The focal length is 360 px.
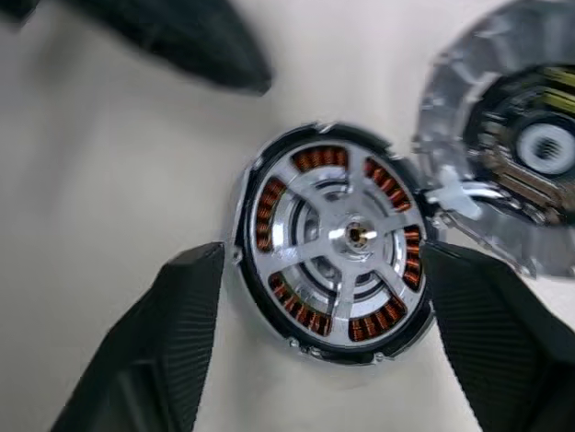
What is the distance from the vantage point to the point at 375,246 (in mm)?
149

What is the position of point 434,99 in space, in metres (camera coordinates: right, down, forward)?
(0.056, -0.044, 0.138)

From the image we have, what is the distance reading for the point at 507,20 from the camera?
112 mm

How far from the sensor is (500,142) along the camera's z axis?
13.0cm

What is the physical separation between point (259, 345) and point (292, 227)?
4.8 cm

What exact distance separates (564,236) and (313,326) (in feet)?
0.300

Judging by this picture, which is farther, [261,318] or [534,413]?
[261,318]

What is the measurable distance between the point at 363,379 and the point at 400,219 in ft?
0.225

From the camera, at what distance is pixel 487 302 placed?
71mm

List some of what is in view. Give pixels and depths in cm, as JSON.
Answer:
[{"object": "motor housing", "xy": [268, 207], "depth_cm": 14.2}, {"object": "spoked rotor", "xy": [350, 235], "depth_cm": 14.8}, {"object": "lid", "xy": [526, 158], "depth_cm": 12.6}]

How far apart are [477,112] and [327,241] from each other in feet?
0.236

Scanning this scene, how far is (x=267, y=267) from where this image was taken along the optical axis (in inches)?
5.35

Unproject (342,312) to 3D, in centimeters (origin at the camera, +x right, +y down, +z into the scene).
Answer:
(2.1, 3.7, 14.0)

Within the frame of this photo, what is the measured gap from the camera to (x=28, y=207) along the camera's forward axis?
12.5 centimetres

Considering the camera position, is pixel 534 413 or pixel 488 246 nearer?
pixel 534 413

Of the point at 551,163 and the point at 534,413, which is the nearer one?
the point at 534,413

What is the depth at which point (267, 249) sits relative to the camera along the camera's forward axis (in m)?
0.139

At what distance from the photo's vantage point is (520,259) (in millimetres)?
133
